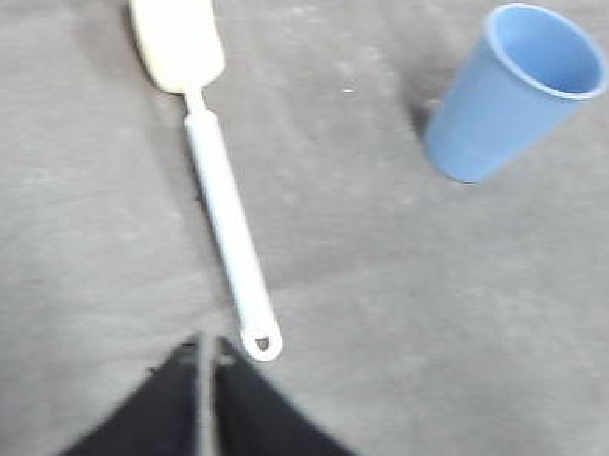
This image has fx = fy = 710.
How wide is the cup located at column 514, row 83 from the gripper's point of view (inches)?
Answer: roughly 2.8 in
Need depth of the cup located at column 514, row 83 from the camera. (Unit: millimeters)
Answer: roughly 436 mm
